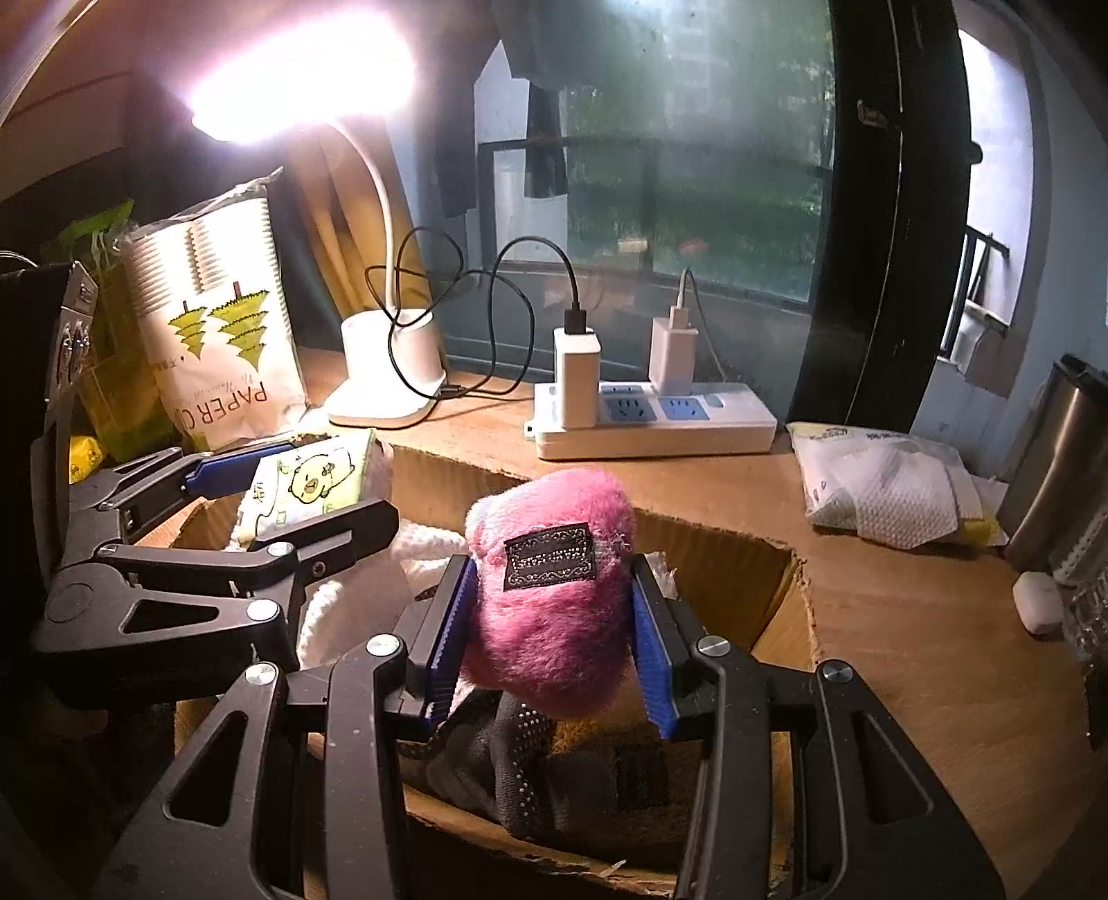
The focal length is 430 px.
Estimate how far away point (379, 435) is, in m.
0.334
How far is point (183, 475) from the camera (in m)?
0.134
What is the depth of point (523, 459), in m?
0.311
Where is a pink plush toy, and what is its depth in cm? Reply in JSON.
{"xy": [548, 542], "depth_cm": 11.0}
